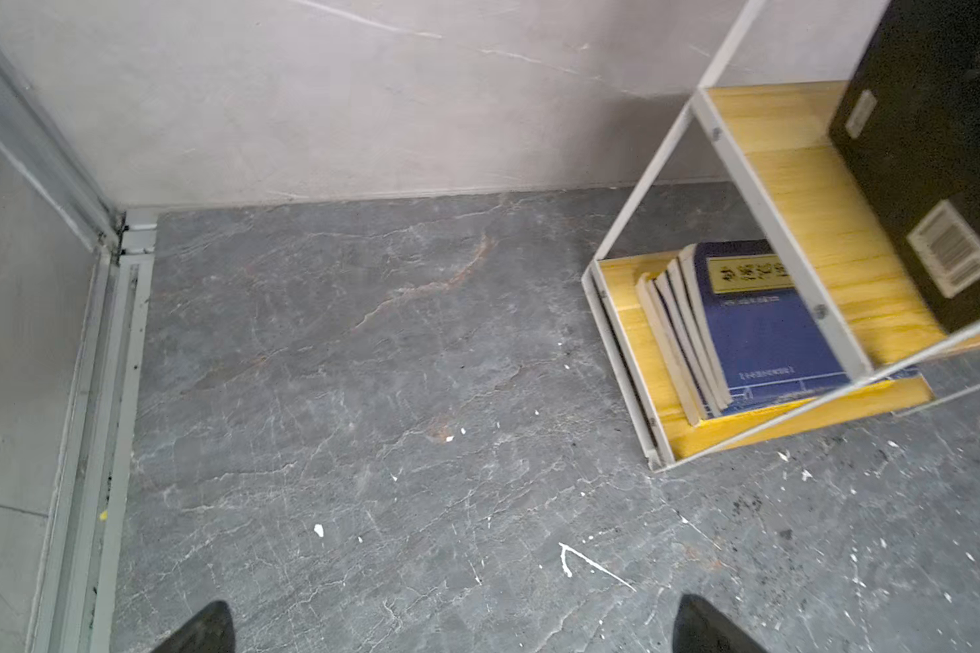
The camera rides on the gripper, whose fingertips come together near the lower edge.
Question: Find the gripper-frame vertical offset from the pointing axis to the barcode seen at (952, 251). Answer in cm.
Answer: 4cm up

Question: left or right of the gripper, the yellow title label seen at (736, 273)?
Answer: Right

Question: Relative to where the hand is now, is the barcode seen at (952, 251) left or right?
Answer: Right

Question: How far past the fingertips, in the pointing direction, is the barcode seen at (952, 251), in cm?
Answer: About 16cm

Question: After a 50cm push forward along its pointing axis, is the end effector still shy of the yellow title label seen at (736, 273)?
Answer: No

